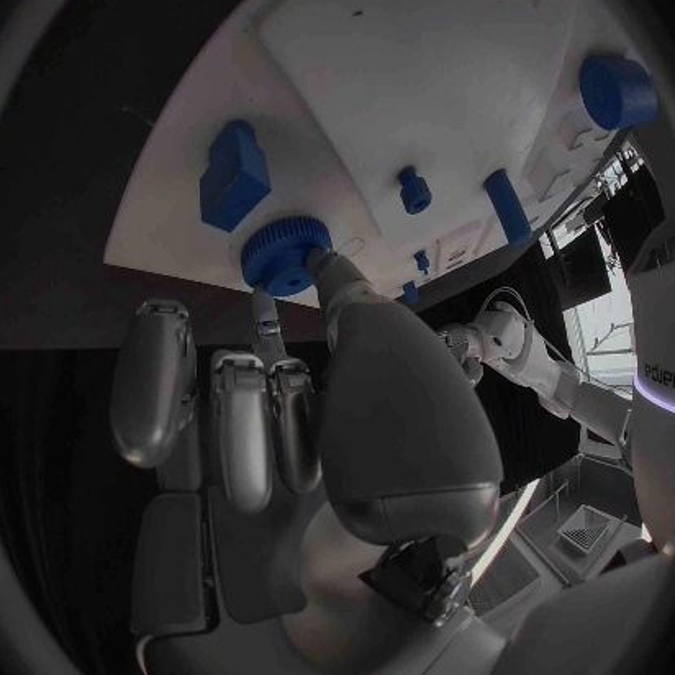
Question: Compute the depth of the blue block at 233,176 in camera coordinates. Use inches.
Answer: 1.9 inches

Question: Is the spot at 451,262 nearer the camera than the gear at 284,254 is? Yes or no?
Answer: no

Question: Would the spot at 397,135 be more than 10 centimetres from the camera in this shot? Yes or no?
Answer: no

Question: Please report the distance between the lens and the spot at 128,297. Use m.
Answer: 0.109 metres

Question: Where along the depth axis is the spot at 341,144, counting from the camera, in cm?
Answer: 6.5 centimetres

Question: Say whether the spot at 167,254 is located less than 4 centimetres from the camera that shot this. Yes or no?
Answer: no

